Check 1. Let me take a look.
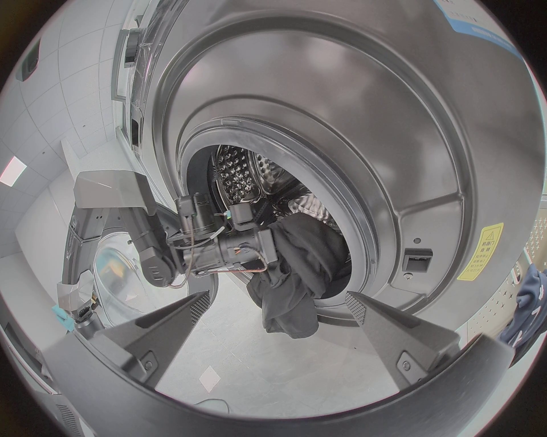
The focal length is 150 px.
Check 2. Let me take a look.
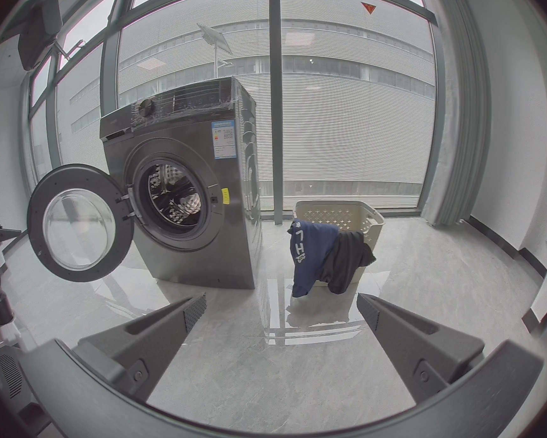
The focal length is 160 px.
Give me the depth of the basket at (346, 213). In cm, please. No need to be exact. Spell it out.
Eighty-two centimetres
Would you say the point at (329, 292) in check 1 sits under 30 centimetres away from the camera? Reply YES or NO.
YES
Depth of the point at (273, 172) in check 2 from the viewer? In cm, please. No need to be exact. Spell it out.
One hundred eleven centimetres
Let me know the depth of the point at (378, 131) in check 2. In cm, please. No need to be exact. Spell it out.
One hundred eight centimetres
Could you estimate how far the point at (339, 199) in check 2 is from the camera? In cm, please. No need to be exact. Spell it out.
One hundred thirty-seven centimetres
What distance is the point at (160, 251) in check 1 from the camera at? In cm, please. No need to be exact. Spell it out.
Eighteen centimetres
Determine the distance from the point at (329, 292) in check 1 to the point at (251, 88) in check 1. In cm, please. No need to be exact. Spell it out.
Twenty-six centimetres
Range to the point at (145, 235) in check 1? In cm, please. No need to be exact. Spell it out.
Seventeen centimetres
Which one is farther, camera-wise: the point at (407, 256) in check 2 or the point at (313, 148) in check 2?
The point at (313, 148) in check 2
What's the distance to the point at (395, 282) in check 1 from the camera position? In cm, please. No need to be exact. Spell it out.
Eleven centimetres
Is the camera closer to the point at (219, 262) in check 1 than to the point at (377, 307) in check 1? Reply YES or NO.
NO
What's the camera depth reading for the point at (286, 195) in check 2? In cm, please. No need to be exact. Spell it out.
One hundred thirty-six centimetres
